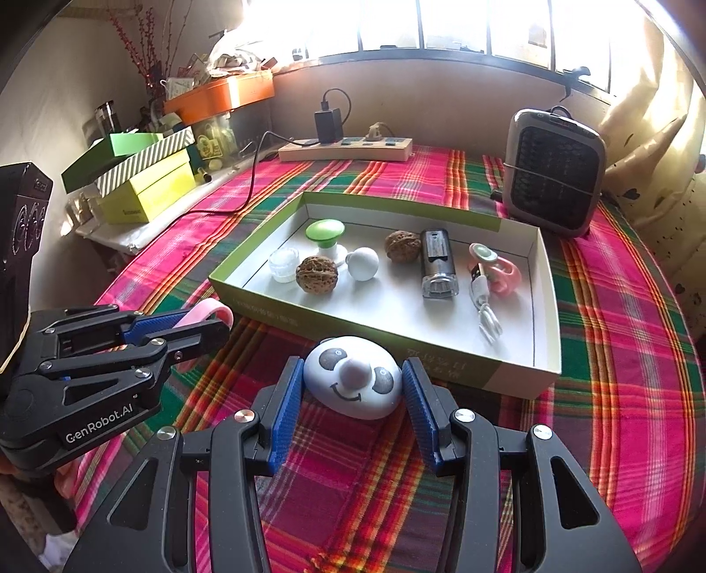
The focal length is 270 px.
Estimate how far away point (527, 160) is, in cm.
21.4
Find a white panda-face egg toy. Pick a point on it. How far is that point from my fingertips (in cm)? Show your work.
Where the fingertips would meet: at (352, 371), depth ~ 12.9 cm
White panda-face egg toy: at (351, 374), depth ~ 10.5 cm
Forward = object depth - fingertip depth = 10.5 - 12.9 = -2.4 cm
Right of the fingertips ~ -0.1 cm
Down from the fingertips ~ -0.5 cm
Total distance = sqrt(forward**2 + right**2 + down**2) = sqrt((-2.4)**2 + (-0.1)**2 + (-0.5)**2) = 2.5 cm
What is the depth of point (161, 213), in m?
0.415
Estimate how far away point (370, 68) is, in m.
0.434
